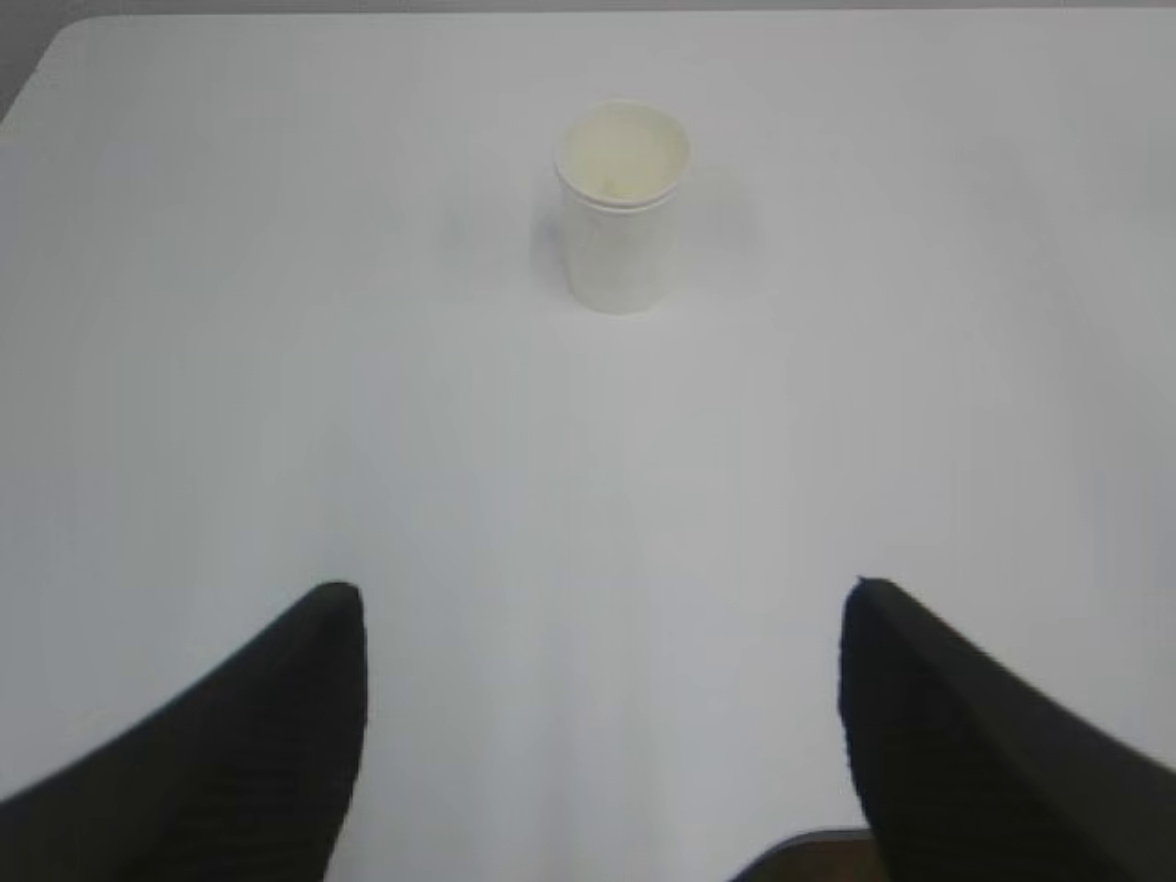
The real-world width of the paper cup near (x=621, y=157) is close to 5.2 centimeters.
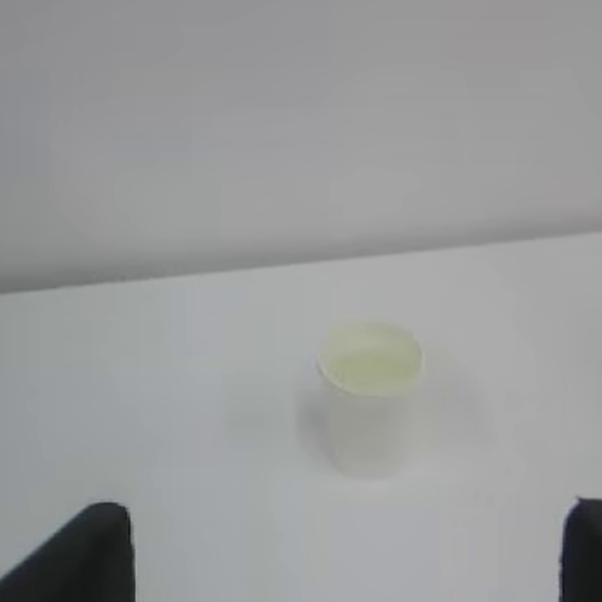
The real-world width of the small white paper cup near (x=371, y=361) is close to 5.2 centimeters.
